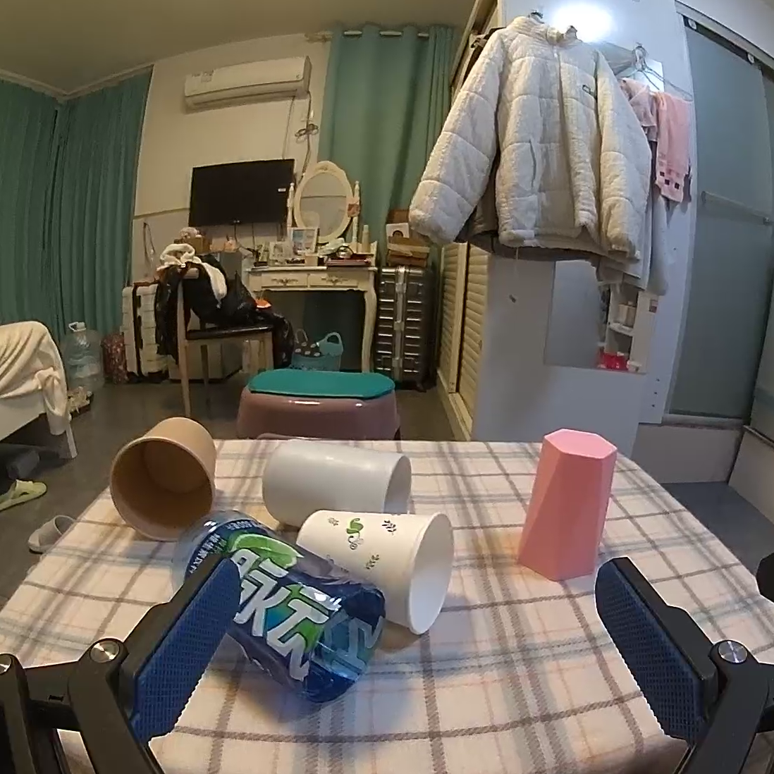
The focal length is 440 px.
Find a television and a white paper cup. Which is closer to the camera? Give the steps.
Television: pixel (250, 190), depth ≈ 237.7 cm
White paper cup: pixel (309, 476), depth ≈ 31.0 cm
Comparison: 31.0 < 237.7
Answer: white paper cup
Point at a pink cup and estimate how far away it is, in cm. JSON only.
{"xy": [564, 527], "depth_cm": 28.7}
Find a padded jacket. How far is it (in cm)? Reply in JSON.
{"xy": [540, 101], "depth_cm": 88.9}
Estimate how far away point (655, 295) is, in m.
1.290
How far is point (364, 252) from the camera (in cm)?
248.1
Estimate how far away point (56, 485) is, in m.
1.240
